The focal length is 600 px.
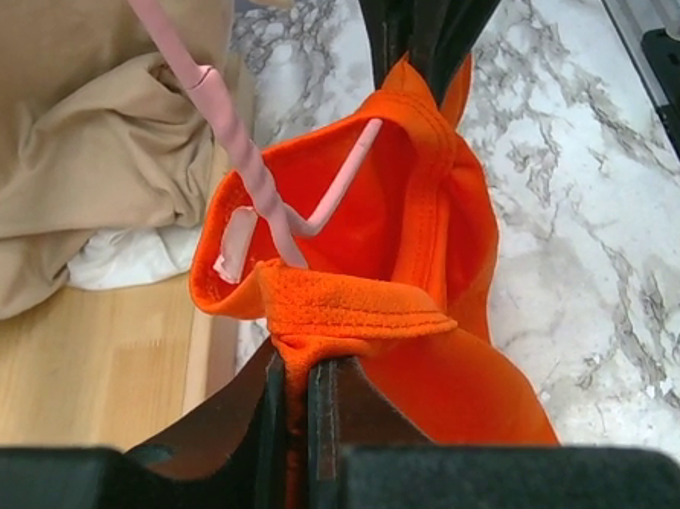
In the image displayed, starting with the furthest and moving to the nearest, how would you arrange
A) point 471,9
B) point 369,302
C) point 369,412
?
point 471,9 > point 369,302 > point 369,412

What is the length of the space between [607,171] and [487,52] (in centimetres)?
18.0

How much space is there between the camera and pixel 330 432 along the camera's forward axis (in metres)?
0.084

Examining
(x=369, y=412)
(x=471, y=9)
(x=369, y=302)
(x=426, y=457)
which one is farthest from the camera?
(x=471, y=9)

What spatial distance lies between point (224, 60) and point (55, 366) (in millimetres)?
281

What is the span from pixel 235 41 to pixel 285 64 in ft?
0.253

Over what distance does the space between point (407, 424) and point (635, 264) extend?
0.413 m

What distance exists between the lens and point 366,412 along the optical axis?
0.090 m

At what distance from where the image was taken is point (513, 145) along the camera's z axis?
1.708 ft

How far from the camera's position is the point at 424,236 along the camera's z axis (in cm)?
21.5

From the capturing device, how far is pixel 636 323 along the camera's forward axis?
0.416m

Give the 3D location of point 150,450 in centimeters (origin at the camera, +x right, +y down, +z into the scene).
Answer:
(-2.4, 2.5, 7.4)

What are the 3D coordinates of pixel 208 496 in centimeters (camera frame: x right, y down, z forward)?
(-1.2, 2.1, 5.2)

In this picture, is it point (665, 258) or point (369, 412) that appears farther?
point (665, 258)

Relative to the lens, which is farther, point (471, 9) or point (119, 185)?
point (119, 185)

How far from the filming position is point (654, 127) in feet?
1.668

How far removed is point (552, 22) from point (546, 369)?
1.220 feet

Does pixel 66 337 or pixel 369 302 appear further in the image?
pixel 66 337

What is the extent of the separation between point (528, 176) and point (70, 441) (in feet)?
1.351

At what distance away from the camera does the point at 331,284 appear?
12.7cm

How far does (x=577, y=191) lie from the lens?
0.484 meters

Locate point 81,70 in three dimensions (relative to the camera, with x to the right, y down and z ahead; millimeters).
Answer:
(-212, -151, 490)

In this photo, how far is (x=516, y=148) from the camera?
51.8 centimetres
